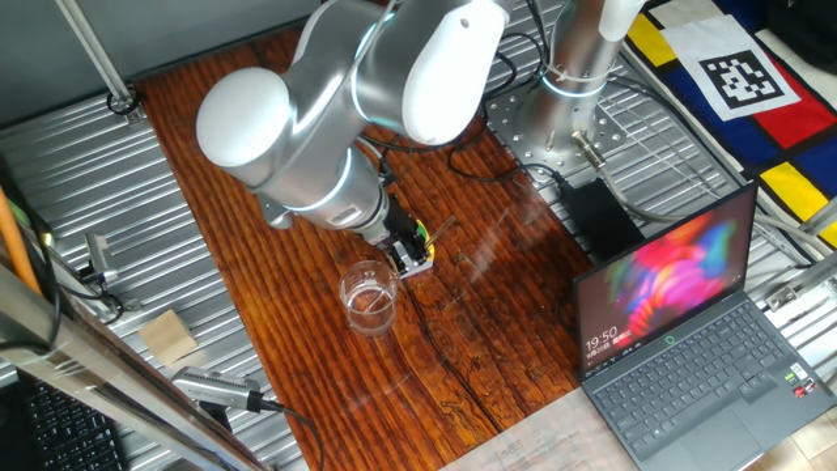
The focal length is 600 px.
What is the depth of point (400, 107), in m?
0.502
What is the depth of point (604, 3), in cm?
88.7
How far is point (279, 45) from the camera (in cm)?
54.6
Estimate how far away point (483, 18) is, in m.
0.503
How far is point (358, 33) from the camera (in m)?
0.523
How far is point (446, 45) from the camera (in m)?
0.490
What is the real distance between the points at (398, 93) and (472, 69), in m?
0.069
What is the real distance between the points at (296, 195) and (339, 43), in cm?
15.3
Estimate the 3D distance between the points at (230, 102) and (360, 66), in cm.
11.3
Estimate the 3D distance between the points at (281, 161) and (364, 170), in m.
0.128
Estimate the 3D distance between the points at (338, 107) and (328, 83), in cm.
2.6
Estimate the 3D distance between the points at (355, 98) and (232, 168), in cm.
12.4
